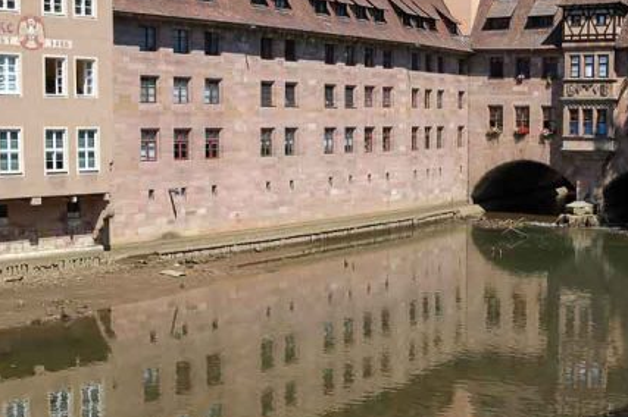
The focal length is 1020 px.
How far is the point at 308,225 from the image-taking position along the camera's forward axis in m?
50.8

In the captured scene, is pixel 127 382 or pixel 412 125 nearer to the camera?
pixel 127 382

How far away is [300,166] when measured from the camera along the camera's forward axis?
168 ft

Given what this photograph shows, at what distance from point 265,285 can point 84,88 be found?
33.5 feet

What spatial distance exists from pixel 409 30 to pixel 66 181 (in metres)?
25.8

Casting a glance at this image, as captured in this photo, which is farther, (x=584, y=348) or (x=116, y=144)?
(x=116, y=144)

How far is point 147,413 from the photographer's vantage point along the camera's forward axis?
24.7m

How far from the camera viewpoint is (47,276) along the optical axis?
38.1 meters

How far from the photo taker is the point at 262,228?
4897cm

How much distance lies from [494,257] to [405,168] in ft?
41.3

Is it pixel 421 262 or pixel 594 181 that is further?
pixel 594 181

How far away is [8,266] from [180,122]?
10.5 meters

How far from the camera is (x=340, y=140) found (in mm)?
53618

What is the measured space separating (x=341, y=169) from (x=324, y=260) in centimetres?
957

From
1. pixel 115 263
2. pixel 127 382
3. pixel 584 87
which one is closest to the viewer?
pixel 127 382

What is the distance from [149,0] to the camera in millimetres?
43099

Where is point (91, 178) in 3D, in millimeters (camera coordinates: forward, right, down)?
(39877, -8479, -1164)

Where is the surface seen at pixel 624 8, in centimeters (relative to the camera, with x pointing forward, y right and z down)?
(5411, 1685, -1093)

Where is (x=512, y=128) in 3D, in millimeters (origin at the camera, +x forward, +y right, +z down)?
(60454, 11929, -4823)

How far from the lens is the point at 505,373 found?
27.8m

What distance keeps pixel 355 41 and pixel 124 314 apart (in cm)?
2481

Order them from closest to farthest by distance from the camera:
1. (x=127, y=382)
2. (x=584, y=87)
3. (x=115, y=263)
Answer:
(x=127, y=382), (x=115, y=263), (x=584, y=87)

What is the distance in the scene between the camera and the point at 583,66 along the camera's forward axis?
55.8 meters
